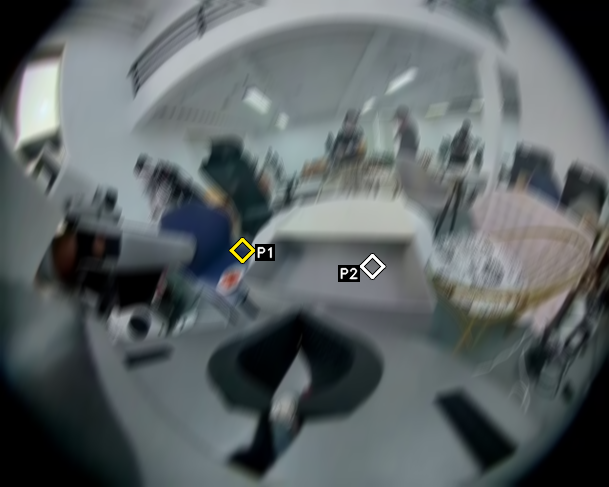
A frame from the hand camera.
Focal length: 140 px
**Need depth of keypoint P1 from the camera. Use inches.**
About 34.0 inches

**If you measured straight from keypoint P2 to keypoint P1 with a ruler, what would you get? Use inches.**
About 31.9 inches

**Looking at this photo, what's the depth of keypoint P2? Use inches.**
About 8.9 inches

